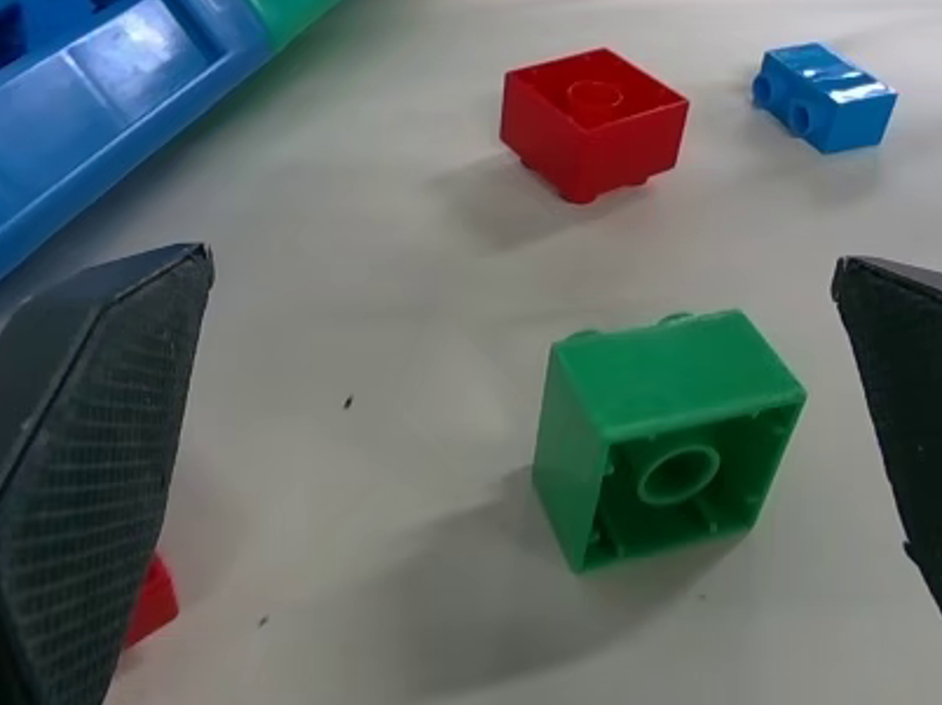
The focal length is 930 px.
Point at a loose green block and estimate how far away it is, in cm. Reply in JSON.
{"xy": [669, 434], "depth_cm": 13.3}
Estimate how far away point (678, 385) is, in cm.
12.9
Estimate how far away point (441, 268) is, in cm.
19.9
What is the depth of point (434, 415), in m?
0.17
